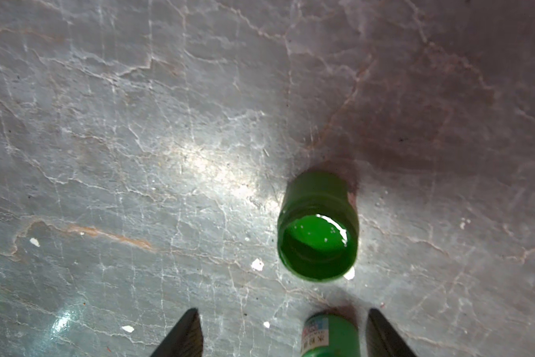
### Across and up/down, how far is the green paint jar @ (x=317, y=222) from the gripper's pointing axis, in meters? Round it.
Go 0.01 m to the right and 0.03 m up.

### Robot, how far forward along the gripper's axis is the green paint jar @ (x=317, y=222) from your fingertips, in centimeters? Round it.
Roughly 2 cm.

